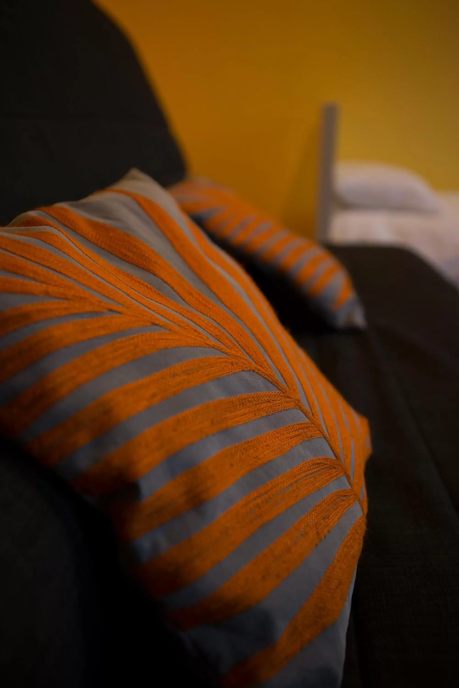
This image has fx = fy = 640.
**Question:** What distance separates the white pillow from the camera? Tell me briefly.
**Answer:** 2.61 m or so.

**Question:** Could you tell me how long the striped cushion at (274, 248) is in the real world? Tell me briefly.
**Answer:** I'd put the striped cushion at (274, 248) at 0.48 m.

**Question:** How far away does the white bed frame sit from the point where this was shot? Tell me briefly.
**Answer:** Somewhere near 2.51 m.

